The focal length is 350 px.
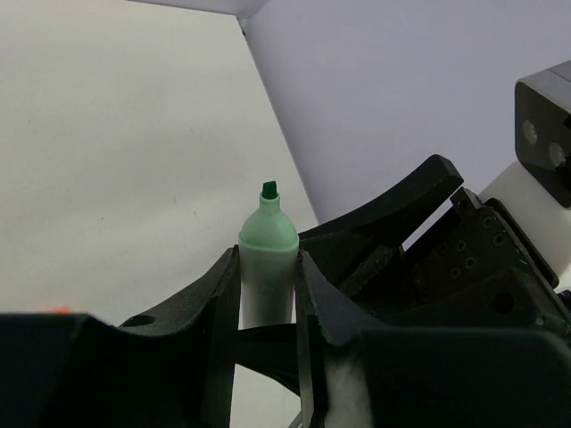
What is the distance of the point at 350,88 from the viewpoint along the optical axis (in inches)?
25.26

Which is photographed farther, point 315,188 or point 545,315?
point 315,188

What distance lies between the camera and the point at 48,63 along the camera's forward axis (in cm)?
41.1

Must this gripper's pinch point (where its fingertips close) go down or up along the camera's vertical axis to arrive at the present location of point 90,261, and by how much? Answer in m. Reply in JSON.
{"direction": "down", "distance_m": 0.035}

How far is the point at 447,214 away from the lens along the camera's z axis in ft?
0.574

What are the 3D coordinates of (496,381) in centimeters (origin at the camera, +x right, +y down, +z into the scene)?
(1.9, 1.5, 3.1)

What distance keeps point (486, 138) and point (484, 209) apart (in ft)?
1.520

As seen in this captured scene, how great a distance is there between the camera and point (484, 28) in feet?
1.627

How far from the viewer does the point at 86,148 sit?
0.422 meters

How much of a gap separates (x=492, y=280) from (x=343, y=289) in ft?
0.288

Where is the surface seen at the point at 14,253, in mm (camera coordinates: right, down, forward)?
(-273, 38, 350)

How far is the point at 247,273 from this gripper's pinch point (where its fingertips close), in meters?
0.014

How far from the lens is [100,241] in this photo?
0.412 meters

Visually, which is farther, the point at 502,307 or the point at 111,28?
the point at 111,28

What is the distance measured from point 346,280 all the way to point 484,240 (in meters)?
0.073

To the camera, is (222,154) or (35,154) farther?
(222,154)

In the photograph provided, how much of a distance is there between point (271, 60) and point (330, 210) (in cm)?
33.8

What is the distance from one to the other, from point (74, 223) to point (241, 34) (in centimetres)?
48.7

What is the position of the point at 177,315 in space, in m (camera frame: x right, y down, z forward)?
(-0.024, 0.022, 0.079)

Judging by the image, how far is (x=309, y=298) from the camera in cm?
9.2

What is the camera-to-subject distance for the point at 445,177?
15.9 cm

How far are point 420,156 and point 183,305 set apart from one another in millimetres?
597

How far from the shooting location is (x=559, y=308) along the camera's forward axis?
11.4 cm

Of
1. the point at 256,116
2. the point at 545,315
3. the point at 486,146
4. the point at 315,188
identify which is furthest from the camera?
the point at 315,188

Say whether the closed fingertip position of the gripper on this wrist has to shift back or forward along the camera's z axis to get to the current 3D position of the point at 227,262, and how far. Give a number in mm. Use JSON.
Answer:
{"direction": "back", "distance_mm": 27}

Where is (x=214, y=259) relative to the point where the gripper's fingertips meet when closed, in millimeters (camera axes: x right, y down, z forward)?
(-98, 48, 373)

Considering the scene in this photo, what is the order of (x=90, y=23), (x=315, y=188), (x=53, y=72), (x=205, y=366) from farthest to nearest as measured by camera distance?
(x=315, y=188) → (x=90, y=23) → (x=53, y=72) → (x=205, y=366)
